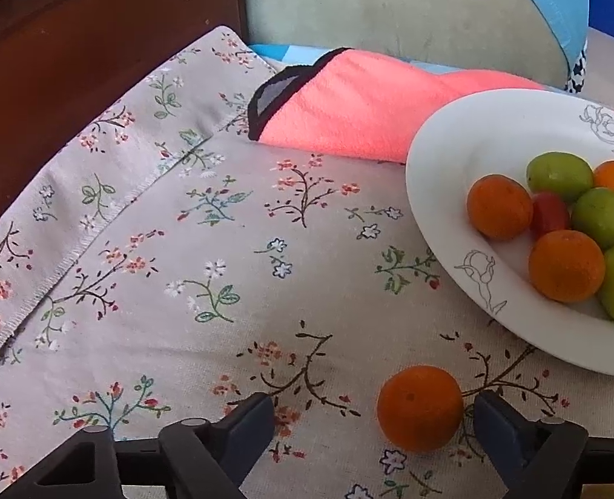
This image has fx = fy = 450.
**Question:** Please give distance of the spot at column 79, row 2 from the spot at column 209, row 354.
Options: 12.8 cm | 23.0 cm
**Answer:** 23.0 cm

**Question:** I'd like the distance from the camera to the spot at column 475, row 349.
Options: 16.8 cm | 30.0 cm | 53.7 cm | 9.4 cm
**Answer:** 16.8 cm

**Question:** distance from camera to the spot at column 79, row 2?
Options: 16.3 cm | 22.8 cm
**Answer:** 22.8 cm

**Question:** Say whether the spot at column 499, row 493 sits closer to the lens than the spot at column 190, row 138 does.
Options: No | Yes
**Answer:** Yes

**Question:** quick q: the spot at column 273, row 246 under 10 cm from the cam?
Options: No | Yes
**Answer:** No

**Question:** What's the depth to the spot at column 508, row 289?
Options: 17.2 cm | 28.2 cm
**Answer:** 17.2 cm

